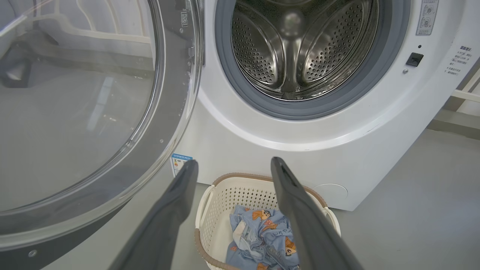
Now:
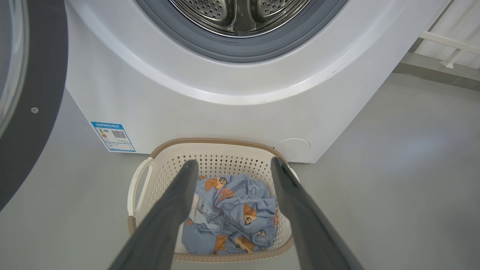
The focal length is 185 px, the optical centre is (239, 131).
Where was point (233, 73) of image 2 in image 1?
[285, 126]
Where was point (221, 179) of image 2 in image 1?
[265, 212]
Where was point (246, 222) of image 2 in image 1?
[286, 254]
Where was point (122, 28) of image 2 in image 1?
[214, 91]
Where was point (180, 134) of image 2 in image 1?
[234, 169]
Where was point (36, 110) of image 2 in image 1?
[162, 141]
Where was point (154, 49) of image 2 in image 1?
[231, 105]
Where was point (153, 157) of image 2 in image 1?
[215, 185]
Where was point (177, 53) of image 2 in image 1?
[246, 109]
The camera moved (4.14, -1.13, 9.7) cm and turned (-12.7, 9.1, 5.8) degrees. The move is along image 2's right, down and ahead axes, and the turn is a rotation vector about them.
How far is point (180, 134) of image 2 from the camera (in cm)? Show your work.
Match in image 1: (234, 169)
Lens distortion: small
With the camera's turn undone = (234, 169) rotated by (12.7, -9.1, -5.8) degrees = (206, 130)
Disparity in x = 206 − 180 = 26 px
Pixels from centre = 206 − 239 = -33 px
Depth = (focal length × move right − pixels from centre × move ahead) ÷ disparity = (185 × 4.14 − (-33) × 9.7) ÷ 26 = (765.9 − (-320.1)) ÷ 26 = 1086 ÷ 26 = 41.8 cm
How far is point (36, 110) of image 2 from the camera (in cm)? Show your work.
Match in image 1: (162, 141)
Lens distortion: too large to triangulate
Depth ≈ 18.6 cm
